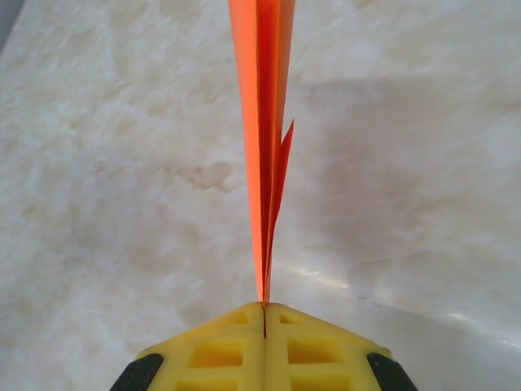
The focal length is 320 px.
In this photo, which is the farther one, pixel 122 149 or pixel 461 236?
pixel 122 149

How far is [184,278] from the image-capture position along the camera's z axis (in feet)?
0.86

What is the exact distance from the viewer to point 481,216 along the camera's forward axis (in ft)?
0.61

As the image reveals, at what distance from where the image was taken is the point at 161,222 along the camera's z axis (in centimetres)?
28.9

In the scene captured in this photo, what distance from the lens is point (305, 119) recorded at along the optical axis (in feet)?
0.84

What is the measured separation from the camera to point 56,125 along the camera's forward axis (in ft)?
1.34

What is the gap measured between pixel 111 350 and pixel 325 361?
0.869 feet

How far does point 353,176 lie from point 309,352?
17.1cm

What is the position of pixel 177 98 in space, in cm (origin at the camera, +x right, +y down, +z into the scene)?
(-8.5, -10.3, 32.6)

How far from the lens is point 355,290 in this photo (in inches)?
8.09

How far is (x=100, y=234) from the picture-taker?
31.9 cm

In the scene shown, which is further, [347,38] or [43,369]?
[43,369]

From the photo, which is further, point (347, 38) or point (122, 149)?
point (122, 149)

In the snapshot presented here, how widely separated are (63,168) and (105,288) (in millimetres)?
168

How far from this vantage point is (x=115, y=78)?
1.253ft

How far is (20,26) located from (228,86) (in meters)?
0.49

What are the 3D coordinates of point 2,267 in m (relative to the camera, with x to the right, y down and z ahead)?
(-0.304, 0.081, 0.373)
